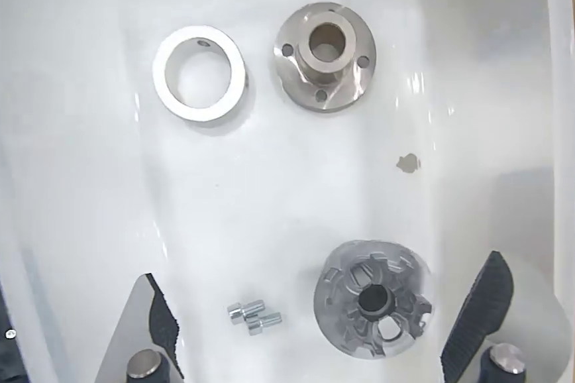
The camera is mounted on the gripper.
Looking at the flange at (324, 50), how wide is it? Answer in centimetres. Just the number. 5.8
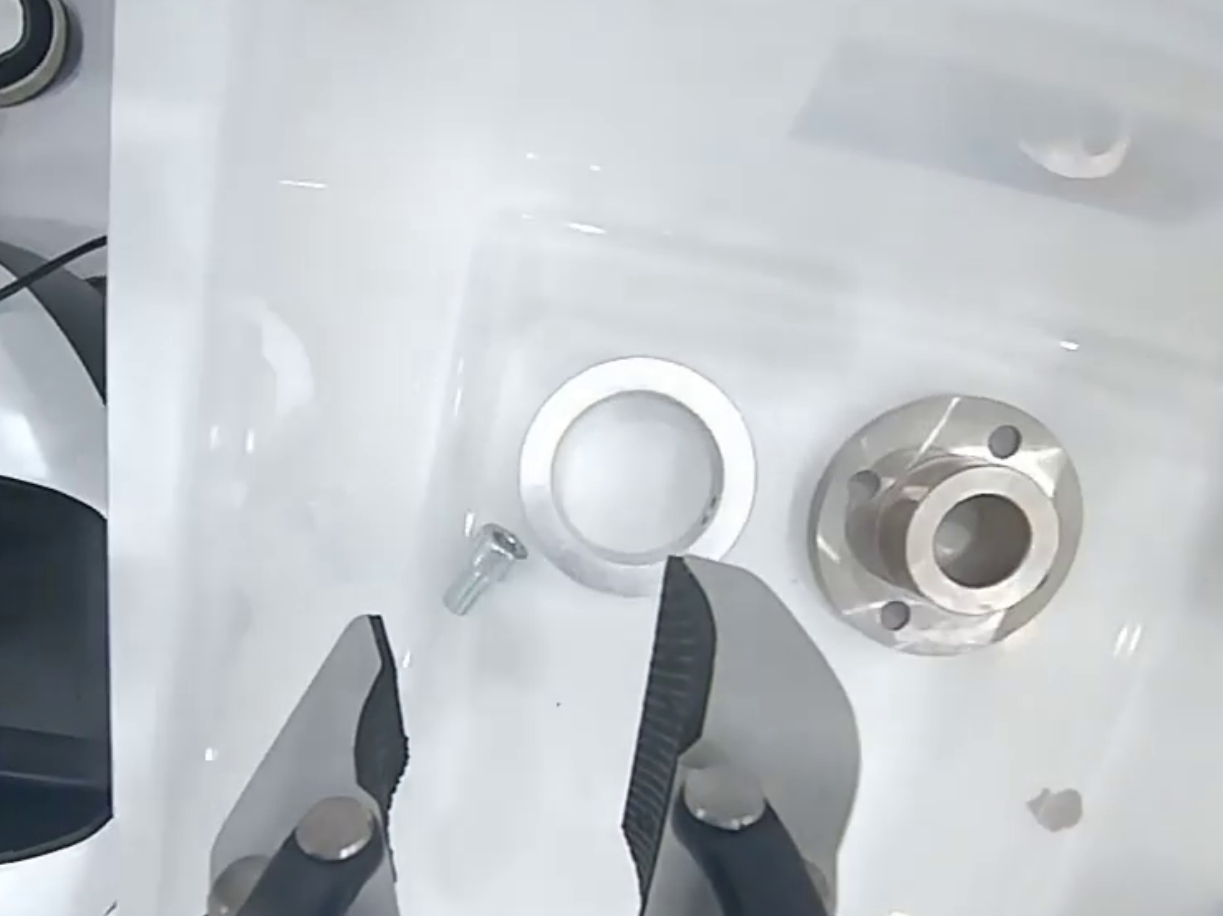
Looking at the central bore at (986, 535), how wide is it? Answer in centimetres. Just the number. 2.0
